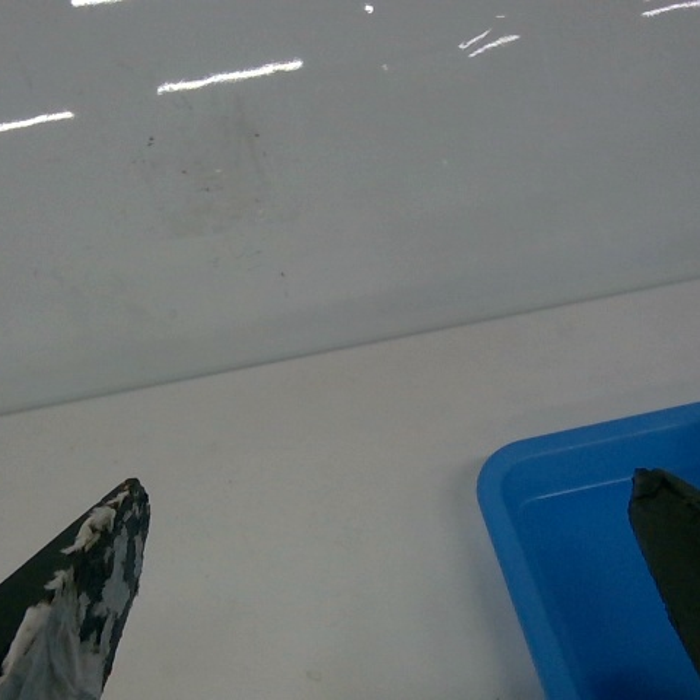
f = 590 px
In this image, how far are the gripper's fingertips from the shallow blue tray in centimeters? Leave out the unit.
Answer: 28.0
